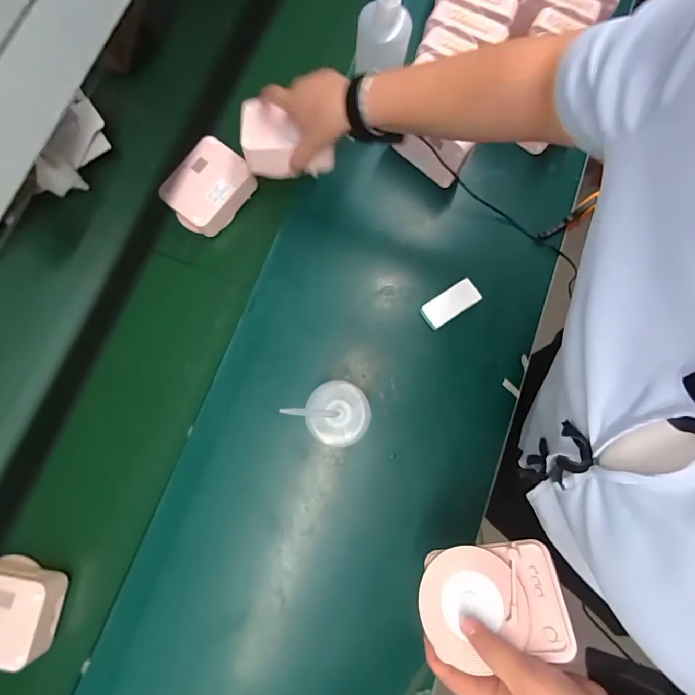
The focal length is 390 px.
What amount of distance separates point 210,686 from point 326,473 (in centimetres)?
31.1

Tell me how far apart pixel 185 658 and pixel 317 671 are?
0.18 meters

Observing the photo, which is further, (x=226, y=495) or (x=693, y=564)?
(x=226, y=495)

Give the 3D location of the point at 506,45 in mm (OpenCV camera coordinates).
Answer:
(152, -289, 372)

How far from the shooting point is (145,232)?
0.62m

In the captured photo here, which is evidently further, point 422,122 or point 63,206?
point 63,206

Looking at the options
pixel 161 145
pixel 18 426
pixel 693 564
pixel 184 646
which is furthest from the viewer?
pixel 161 145

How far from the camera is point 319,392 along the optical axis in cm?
44.9

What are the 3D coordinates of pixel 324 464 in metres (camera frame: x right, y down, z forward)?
(-0.034, 0.170, 0.568)

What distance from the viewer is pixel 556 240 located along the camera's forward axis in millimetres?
629

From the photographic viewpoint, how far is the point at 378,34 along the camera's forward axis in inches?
21.04

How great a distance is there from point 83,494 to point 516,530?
2.147 feet

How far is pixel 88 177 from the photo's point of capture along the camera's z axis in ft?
2.08

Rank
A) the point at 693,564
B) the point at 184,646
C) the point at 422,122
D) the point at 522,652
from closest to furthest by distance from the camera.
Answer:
the point at 693,564 < the point at 522,652 < the point at 422,122 < the point at 184,646

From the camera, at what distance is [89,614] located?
1.742ft

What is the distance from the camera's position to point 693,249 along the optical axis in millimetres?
204

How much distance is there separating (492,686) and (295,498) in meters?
0.31

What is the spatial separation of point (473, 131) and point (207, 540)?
631 millimetres

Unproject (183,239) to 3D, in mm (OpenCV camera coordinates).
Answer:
(-265, -175, 629)

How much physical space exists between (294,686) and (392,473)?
30.6 cm

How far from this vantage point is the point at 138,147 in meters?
0.68

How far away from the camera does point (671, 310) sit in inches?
8.56

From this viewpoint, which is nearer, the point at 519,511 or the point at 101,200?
the point at 519,511
